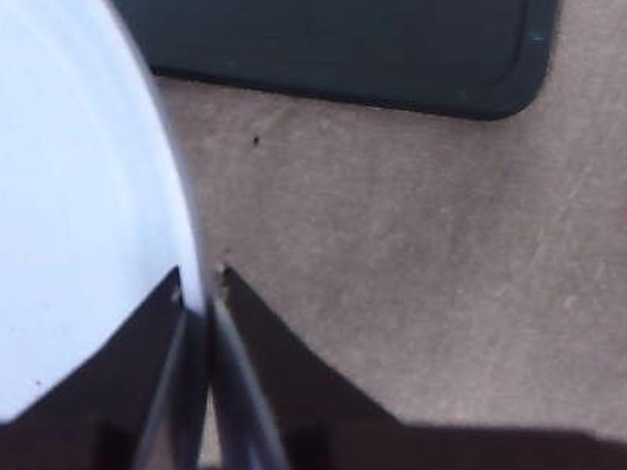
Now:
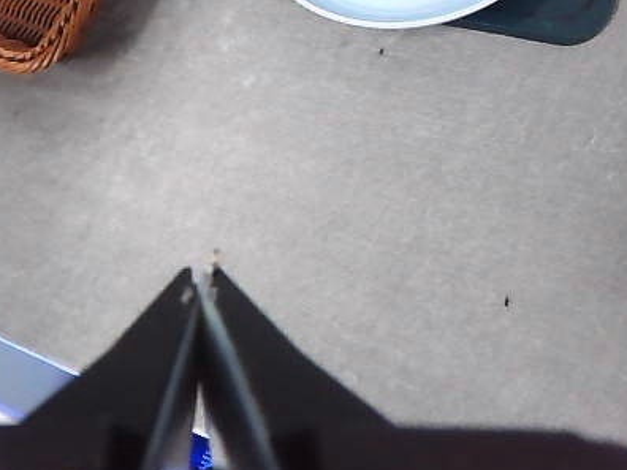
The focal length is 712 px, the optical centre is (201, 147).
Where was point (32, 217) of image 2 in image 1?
out of view
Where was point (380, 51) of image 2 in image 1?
[254, 140]
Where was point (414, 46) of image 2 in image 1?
[295, 132]
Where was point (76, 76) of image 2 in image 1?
out of view
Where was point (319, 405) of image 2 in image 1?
on the gripper
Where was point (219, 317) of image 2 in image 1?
on the gripper
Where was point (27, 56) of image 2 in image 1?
out of view
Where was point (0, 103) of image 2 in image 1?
out of view
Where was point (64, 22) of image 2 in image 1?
out of view
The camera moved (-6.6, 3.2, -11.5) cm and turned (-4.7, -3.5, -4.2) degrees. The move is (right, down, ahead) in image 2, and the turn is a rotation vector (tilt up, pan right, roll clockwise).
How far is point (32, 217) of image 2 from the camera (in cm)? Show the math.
In image 1: out of view, so can't triangulate
Depth ≈ 49.1 cm
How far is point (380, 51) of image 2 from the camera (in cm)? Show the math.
In image 1: (254, 140)
Lens distortion: small
With the camera's turn undone = (254, 140) rotated by (4.7, 3.5, 4.2) degrees = (301, 87)
Parallax in x = 301 − 380 = -79 px
Pixels from centre = 301 − 201 = 100 px
Depth = (focal length × move right − pixels from centre × move ahead) ÷ parallax = (712 × (-6.6) − 100 × (-11.5)) ÷ (-79) = (-4699.2 − (-1150)) ÷ (-79) = -3549.2 ÷ (-79) = 44.9 cm
